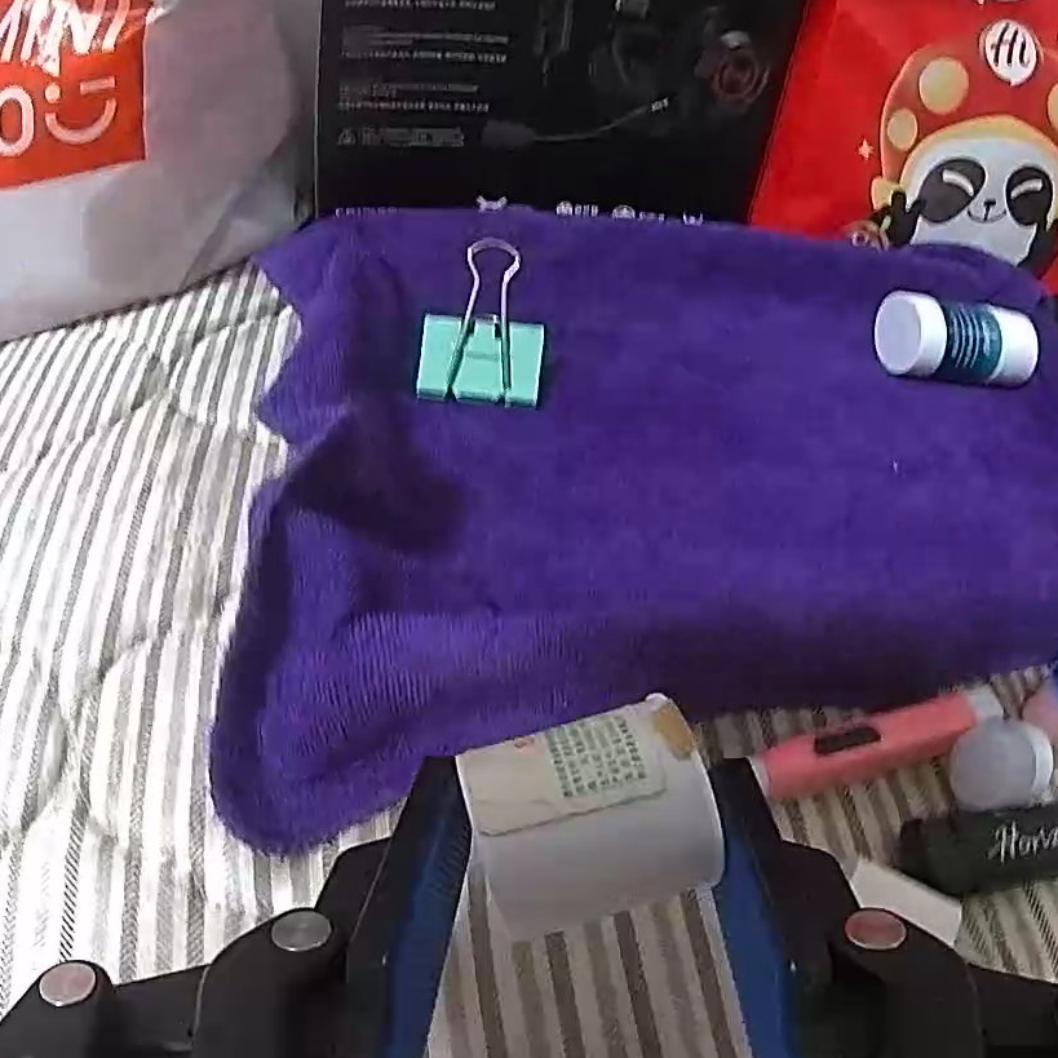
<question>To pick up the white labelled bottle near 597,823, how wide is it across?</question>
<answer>3.2cm</answer>
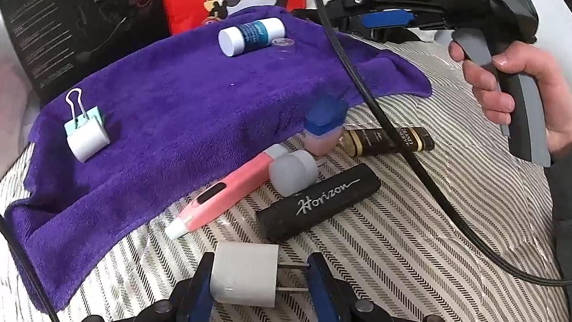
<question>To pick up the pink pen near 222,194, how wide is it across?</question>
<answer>1.6cm</answer>
